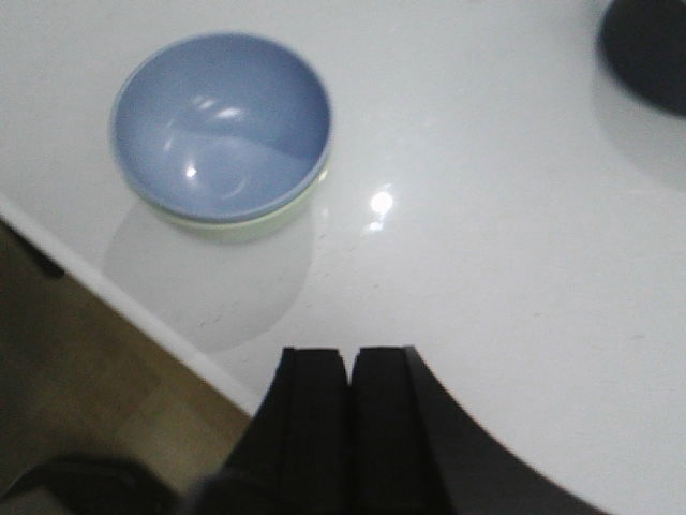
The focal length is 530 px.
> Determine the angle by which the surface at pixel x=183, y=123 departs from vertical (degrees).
42
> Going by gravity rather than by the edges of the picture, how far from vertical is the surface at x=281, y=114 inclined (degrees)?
38
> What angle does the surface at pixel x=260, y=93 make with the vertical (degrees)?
28
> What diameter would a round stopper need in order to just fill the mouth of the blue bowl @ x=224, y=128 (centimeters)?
12.8
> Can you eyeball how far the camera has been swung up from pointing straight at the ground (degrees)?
27
